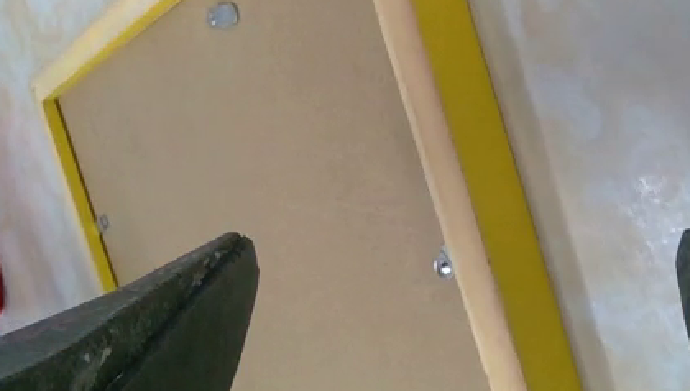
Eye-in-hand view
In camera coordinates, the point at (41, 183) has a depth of 0.559 m.
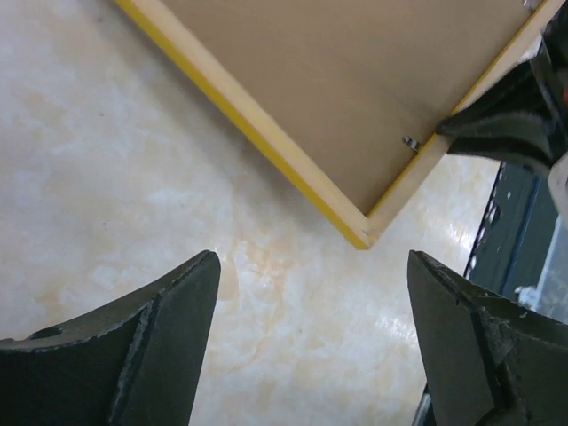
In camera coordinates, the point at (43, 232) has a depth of 0.254 m.
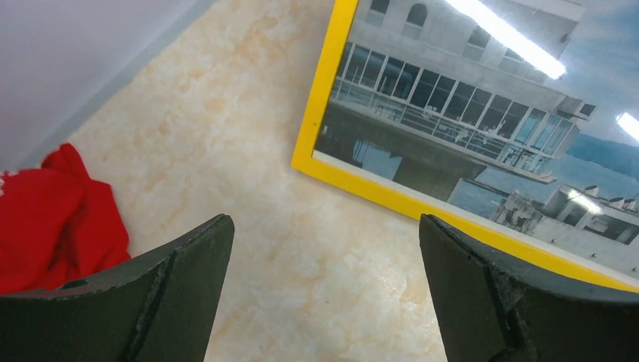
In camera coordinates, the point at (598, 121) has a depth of 0.285 m.
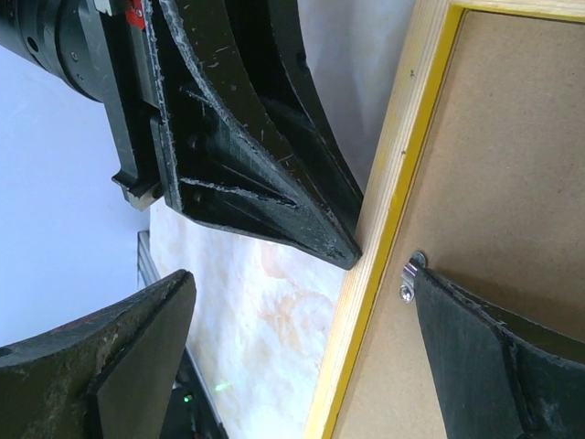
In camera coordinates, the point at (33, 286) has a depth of 0.628 m.
